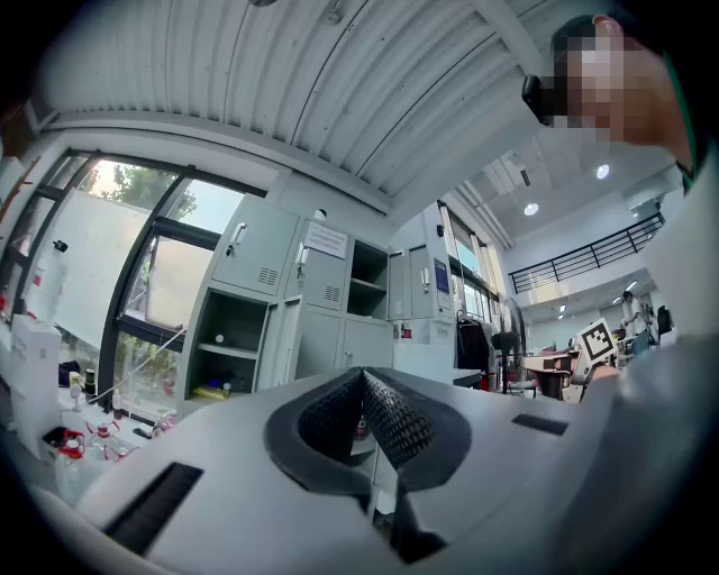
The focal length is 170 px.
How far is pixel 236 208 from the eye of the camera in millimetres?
629

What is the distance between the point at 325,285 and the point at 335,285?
0.051 metres

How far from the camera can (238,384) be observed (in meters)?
0.668

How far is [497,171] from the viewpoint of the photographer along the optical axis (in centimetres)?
303.2

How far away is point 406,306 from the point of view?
86.5 centimetres

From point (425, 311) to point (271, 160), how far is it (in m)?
1.807

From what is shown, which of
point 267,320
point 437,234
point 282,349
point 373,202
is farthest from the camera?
point 437,234

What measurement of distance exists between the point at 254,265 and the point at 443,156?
171.9 cm

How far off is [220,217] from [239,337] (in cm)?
118.9

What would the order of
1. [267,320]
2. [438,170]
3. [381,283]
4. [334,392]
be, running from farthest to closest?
[438,170] > [381,283] > [267,320] > [334,392]

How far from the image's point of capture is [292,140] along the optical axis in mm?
1262

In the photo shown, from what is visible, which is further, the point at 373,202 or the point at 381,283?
the point at 373,202

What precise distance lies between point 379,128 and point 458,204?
12.374 ft

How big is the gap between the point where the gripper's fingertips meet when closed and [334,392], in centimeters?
3.7

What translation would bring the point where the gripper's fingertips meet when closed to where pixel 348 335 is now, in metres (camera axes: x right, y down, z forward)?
(-0.058, 0.173, 0.648)

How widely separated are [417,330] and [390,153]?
1602 mm

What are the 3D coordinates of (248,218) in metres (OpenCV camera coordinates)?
(-0.495, -0.302, 0.651)

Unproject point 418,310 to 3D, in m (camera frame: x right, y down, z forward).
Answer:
(0.291, 0.123, 0.811)

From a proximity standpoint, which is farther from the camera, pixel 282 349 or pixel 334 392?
pixel 282 349

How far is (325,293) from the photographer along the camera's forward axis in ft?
2.477

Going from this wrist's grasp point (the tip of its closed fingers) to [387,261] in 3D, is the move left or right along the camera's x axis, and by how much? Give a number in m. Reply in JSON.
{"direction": "right", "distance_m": 0.170}

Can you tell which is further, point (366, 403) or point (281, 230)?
point (281, 230)

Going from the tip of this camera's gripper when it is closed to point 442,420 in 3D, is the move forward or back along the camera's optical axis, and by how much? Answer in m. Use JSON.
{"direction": "back", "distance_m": 0.063}

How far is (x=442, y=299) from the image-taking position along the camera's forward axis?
201.0 cm

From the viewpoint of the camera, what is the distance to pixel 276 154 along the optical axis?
122.6 centimetres

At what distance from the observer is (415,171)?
4.952 feet

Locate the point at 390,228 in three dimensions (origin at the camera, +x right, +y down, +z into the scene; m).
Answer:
(0.358, -0.671, 1.907)
